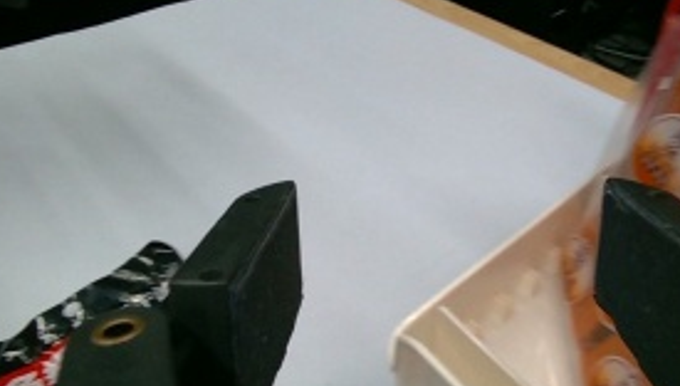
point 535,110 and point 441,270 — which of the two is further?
point 535,110

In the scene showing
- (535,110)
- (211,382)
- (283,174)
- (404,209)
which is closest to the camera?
(211,382)

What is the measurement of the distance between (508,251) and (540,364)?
0.061 meters

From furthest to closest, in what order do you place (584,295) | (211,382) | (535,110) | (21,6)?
(535,110), (21,6), (584,295), (211,382)

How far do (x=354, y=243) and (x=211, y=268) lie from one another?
0.881 feet

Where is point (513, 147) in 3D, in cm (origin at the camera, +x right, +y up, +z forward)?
(13.4, 3.5, 40.2)

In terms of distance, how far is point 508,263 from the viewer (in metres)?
0.267

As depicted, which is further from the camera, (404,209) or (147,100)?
(147,100)

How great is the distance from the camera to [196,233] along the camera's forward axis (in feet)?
1.159

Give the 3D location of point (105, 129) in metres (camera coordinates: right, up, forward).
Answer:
(-0.180, 0.049, 0.440)

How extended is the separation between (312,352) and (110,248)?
14.9cm

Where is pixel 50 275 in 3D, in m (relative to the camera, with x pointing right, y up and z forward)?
(-0.166, -0.048, 0.333)

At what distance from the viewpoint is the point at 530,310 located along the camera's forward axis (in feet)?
0.944

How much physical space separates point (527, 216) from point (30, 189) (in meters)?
0.337

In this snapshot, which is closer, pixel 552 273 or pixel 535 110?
pixel 552 273

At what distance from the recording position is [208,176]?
39.4 centimetres

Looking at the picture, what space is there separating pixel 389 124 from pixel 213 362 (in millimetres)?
373

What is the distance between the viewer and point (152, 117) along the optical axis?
45.2 cm

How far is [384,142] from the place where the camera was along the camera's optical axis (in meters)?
0.415

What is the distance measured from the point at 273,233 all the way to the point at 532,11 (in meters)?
1.772

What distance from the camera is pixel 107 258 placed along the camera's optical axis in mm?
342

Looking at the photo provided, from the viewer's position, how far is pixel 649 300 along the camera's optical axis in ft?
0.253

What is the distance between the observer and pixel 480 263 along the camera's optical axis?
0.825 feet
